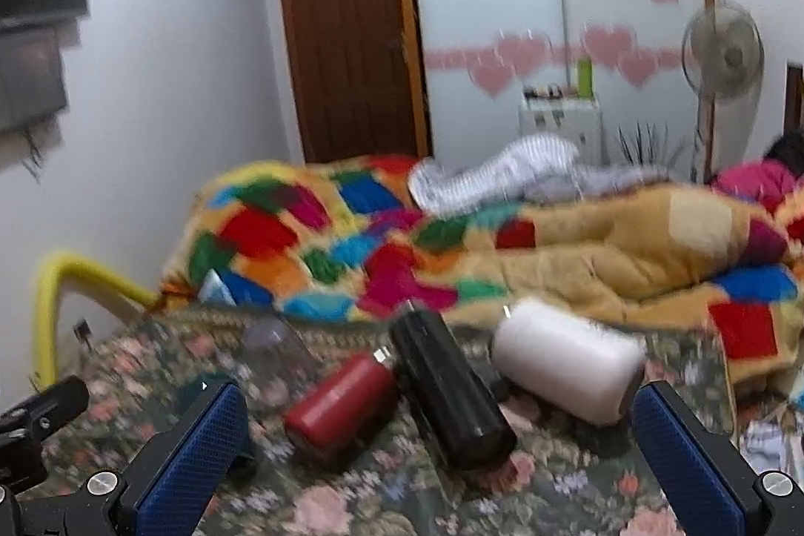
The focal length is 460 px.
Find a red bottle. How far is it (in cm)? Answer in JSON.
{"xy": [343, 405], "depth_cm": 38.4}
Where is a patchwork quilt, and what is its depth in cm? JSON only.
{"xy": [450, 242], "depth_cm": 92.3}
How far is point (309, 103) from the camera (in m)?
2.831
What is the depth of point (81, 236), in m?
1.210
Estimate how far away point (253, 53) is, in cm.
242.0
